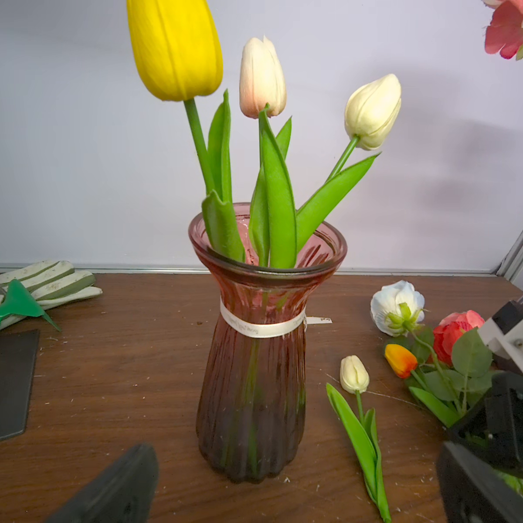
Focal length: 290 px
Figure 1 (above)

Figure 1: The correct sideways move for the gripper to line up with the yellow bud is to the left.
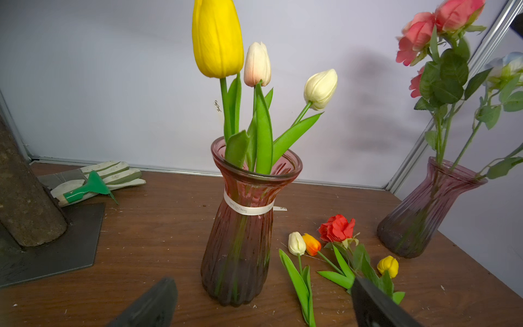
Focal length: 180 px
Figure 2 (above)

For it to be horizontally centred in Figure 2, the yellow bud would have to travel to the left.
